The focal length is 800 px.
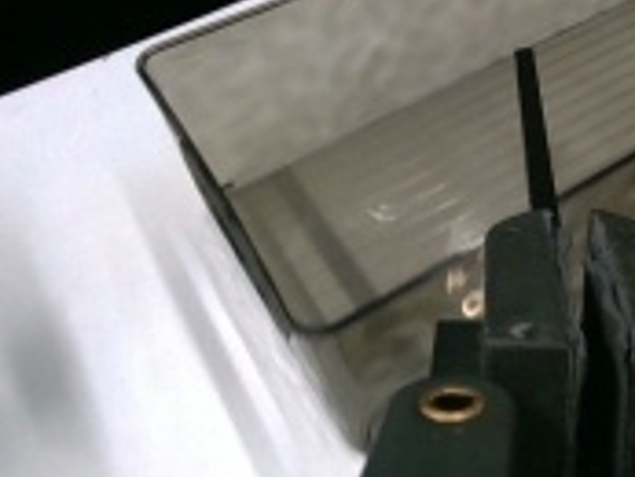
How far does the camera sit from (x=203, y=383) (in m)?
0.306

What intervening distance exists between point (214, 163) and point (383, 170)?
0.235 feet

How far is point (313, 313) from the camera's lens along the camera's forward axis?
1.028 feet

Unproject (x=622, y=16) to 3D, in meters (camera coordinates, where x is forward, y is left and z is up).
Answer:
(0.386, -0.155, 0.115)

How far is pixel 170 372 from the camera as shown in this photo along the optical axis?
0.314 metres

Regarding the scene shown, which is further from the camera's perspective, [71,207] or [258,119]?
[71,207]

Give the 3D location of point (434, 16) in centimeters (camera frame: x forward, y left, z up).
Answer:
(35.5, -5.3, 10.0)

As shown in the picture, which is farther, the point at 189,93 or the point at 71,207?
the point at 71,207

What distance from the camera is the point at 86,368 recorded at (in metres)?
0.327

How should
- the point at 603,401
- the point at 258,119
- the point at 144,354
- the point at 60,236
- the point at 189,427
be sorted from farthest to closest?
the point at 60,236, the point at 258,119, the point at 144,354, the point at 189,427, the point at 603,401

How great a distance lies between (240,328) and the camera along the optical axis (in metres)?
0.319

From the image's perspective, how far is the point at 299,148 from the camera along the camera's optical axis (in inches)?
14.52

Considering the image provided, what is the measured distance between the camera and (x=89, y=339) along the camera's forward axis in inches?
13.21

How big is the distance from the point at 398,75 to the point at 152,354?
0.160 metres

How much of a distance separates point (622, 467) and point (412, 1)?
30.1cm

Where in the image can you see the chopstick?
(530, 133)

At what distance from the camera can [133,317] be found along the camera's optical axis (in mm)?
337

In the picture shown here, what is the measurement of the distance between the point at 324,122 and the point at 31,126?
0.164 m
